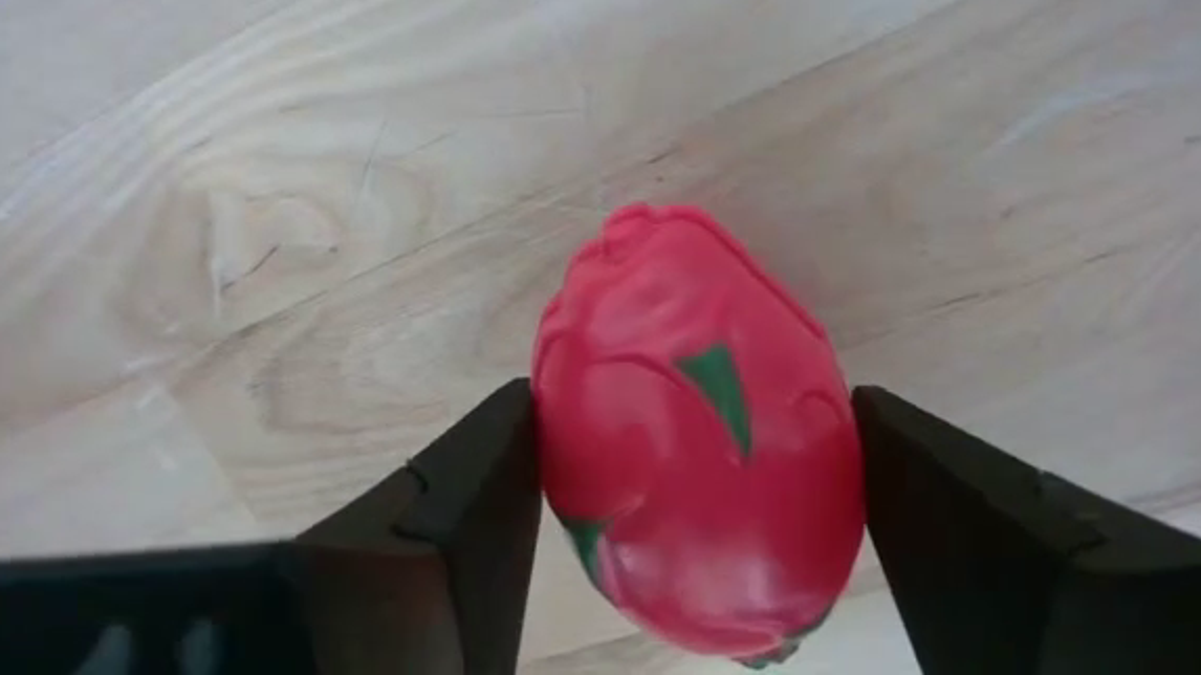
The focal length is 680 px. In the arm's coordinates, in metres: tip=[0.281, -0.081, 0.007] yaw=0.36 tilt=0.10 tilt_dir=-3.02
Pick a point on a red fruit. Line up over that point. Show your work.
Red fruit: at (701, 453)
Spot straight below the gripper: (716, 423)
Offset right in the picture ≈ -0.002 m
Offset up in the picture ≈ 0.009 m (measured parallel to the ground, though from here the point appears below the landing spot)
Picture right, in the arm's axes = (cos(yaw), sin(yaw)) = (cos(0.36), sin(0.36)) = (0.936, 0.352)
Picture up, in the arm's axes = (-sin(yaw), cos(yaw)) = (-0.352, 0.936)
Move = offset right · picture right + offset up · picture up = -0.002 · (0.936, 0.352) + 0.009 · (-0.352, 0.936) = (-0.005, 0.008) m
Goal = tip + move = (0.281, -0.081) + (-0.005, 0.008) = (0.276, -0.073) m
Length of the move = √((-0.005)² + 0.008²) = 0.009 m
Lined up before moving (within 0.02 m)? 0.009 < 0.02, so yes
